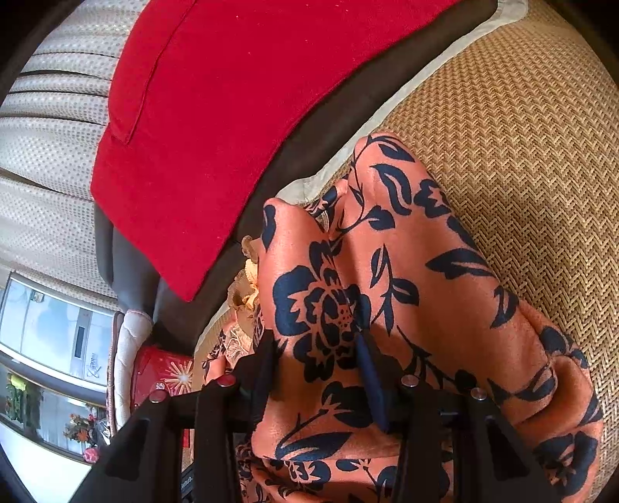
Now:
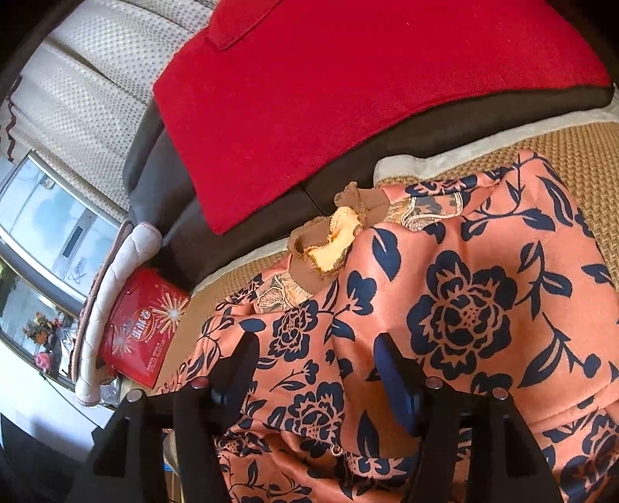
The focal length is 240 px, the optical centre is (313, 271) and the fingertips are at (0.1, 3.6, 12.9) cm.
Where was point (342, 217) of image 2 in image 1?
[252, 268]
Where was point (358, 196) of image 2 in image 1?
[251, 248]
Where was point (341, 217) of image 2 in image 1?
[251, 268]
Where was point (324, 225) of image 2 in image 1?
[245, 277]
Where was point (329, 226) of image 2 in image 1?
[247, 277]
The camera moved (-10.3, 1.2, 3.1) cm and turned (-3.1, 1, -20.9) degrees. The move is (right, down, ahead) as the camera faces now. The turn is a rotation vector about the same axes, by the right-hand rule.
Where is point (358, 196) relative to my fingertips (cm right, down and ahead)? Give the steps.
Match in image 1: (251, 248)
Lens distortion: small
Corrected for the turn = (251, 248) rotated by (3.1, -1, 20.9) degrees = (261, 213)
Disparity in x = 261 - 358 = -97 px
Pixels from centre = 261 - 313 = -52 px
Depth = (focal length * move right - pixels from centre * move ahead) / disparity = (240 * (-10.3) - (-52) * 3.1) / (-97) = (-2472 - (-161.2)) / (-97) = -2310.8 / (-97) = 23.8 cm
Right of the camera ≈ 4.7 cm
Down from the camera ≈ -7.8 cm
From the fingertips = (right, down, depth) - fingertips = (4.7, -7.8, 23.8) - (0.1, 3.6, 12.9) = (4.6, -11.4, 10.9) cm
If I closed now, would that point be between the fingertips? no
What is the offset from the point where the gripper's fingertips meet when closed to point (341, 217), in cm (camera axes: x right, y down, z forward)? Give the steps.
Match in image 1: (251, 268)
Lens distortion: small
Corrected for the turn = (251, 268) rotated by (3.1, -1, 20.9) degrees = (254, 232)
Disparity in x = 254 - 341 = -87 px
Pixels from centre = 254 - 313 = -59 px
Depth = (focal length * move right - pixels from centre * move ahead) / disparity = (240 * (-10.3) - (-59) * 3.1) / (-87) = (-2472 - (-182.9)) / (-87) = -2289.1 / (-87) = 26.3 cm
Right of the camera ≈ 3.2 cm
Down from the camera ≈ -6.1 cm
From the fingertips = (right, down, depth) - fingertips = (3.2, -6.1, 26.3) - (0.1, 3.6, 12.9) = (3.1, -9.7, 13.4) cm
If I closed now, would that point be between the fingertips? no
